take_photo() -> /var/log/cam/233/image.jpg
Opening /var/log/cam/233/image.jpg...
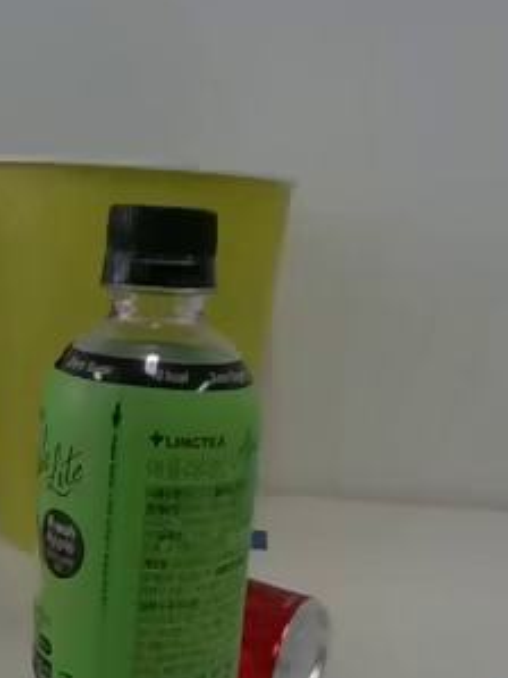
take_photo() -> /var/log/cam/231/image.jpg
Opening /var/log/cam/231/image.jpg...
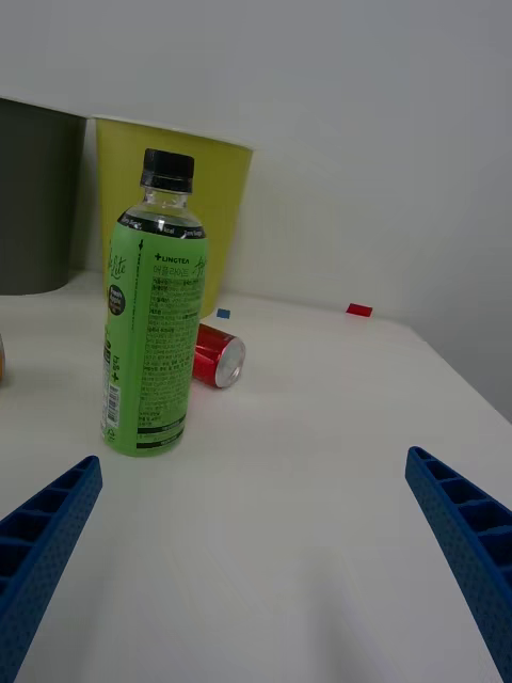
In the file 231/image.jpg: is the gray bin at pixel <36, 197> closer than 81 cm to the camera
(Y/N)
Y

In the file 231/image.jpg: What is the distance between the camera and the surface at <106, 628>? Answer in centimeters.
The surface at <106, 628> sits about 19.5 cm away.

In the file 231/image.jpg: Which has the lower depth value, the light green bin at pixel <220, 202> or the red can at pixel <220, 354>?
Pretty sure it's the red can.

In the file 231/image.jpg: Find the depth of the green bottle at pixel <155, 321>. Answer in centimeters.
Roughly 26.0 cm.

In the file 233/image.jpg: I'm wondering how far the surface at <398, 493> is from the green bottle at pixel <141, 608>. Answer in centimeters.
Somewhere around 49.5 cm.

